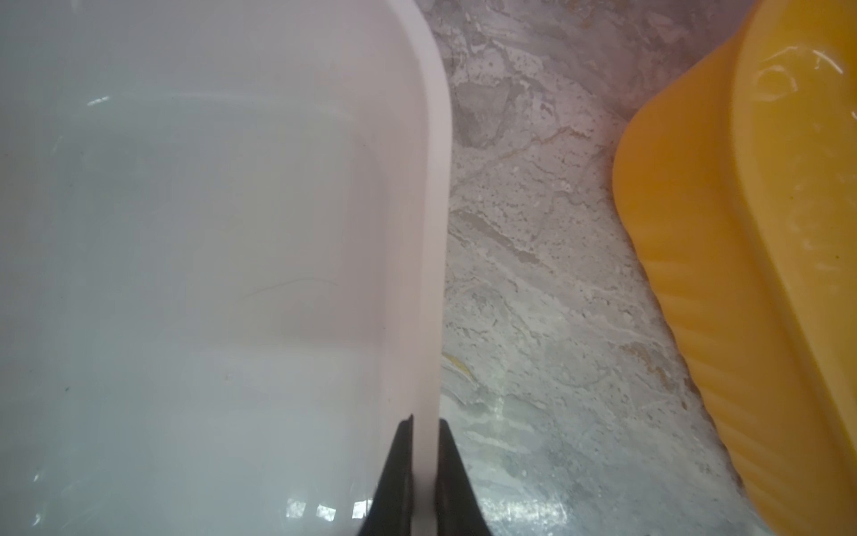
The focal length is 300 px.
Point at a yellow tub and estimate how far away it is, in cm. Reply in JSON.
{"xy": [736, 168], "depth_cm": 7.9}
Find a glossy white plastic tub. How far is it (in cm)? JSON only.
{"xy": [224, 142], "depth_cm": 12.2}
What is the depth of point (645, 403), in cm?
14.7
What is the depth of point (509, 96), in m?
0.141
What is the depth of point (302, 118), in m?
0.125
